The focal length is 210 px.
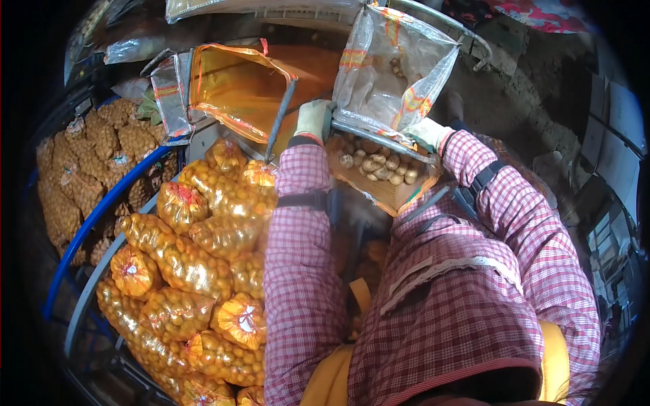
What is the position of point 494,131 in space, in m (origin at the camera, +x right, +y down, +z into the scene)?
(0.828, -0.400, 0.799)

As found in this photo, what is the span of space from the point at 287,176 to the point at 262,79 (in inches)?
25.97

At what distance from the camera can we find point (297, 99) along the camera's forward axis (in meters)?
0.495

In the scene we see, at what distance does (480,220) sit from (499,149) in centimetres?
72.5

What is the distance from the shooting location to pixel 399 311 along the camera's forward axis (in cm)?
19.1

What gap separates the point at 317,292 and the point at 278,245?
0.096 metres

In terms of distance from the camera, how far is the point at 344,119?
1.228 ft

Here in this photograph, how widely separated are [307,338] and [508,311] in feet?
0.690

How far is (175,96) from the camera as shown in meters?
0.486

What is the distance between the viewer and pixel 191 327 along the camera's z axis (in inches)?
23.49

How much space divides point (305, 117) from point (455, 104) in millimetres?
800

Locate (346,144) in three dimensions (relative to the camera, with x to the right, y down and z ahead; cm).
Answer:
(2.8, -17.6, 56.1)

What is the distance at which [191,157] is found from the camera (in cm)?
144.7

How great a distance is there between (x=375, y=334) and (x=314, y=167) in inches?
10.32

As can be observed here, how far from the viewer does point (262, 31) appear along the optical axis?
730mm

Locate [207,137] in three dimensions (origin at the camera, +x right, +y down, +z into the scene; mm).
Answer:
(-992, -540, 1301)

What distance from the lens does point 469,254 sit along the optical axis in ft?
0.603

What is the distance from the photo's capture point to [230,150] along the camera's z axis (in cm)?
107.8
